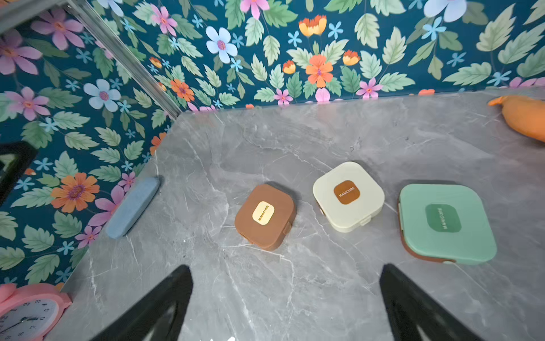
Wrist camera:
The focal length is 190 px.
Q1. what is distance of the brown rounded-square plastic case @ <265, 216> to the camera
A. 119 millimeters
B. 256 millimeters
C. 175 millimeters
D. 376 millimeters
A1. D.

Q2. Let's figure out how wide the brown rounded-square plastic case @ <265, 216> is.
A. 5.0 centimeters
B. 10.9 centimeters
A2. B.

